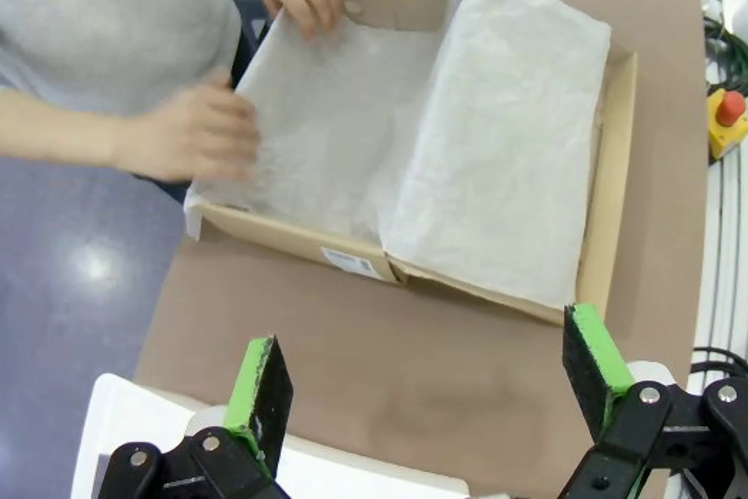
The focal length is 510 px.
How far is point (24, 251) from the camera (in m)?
1.65
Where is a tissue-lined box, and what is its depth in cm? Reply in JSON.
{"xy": [448, 136], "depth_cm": 49.5}
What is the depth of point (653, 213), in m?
0.55
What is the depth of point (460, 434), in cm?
48.4
